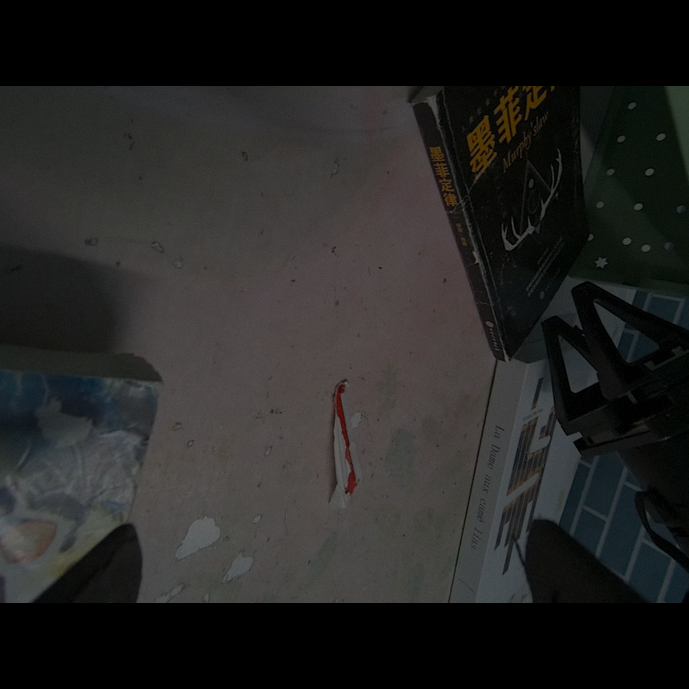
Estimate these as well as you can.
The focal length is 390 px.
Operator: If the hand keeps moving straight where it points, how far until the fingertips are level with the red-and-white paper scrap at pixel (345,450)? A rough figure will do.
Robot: approximately 11 cm
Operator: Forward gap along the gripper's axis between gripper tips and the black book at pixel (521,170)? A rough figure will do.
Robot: approximately 22 cm
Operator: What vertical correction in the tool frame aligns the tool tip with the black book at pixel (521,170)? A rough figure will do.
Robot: up by 5 cm
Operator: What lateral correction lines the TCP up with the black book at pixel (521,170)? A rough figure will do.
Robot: right by 13 cm
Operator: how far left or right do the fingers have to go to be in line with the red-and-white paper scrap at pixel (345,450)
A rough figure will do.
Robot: right by 1 cm
